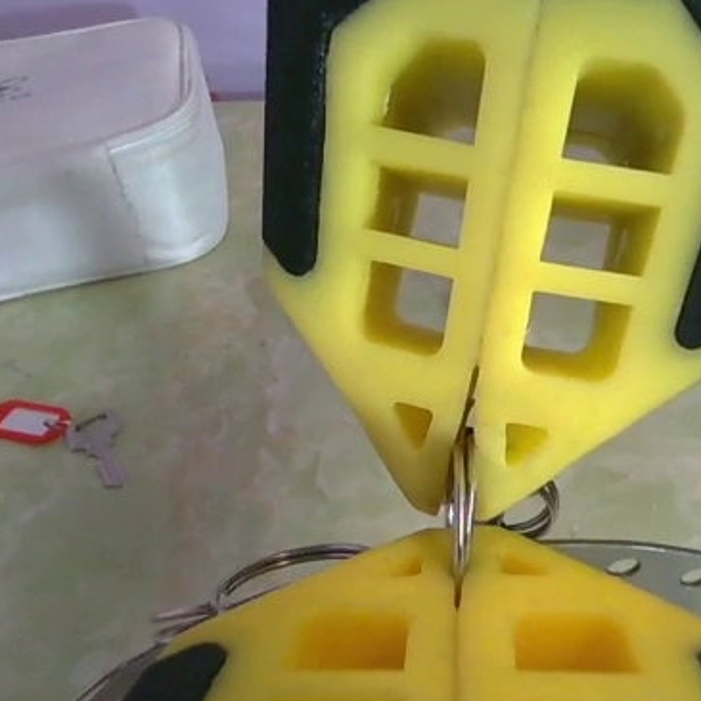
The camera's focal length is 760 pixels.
Q: Looking at this frame, how far are the fingertips from the keys near (100, 445)?
A: 312mm
Q: Looking at this frame, how far are the fingertips from the red tag near (25, 420)?
A: 350mm
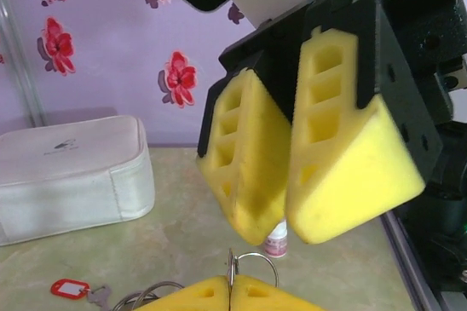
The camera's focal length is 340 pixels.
Q: Looking at this frame, how far are the fingertips from the red-tagged key near (70, 289)?
A: 357mm
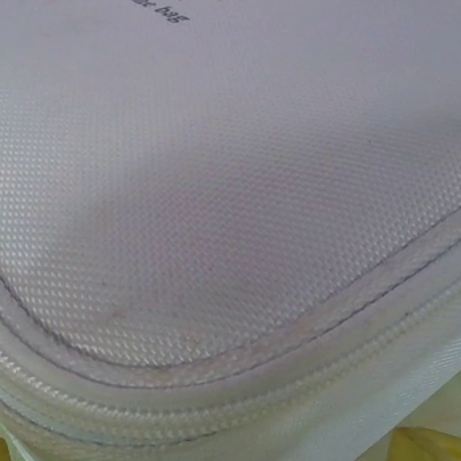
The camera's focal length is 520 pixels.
Q: Looking at this frame, how far are the fingertips from the white medicine bag near (199, 202)?
A: 47mm
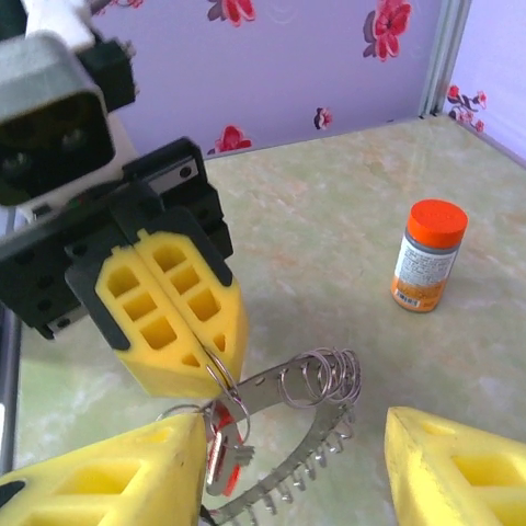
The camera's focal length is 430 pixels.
Q: Looking at this frame, how far are the fingertips from the red tag near (221, 441)?
A: 67mm
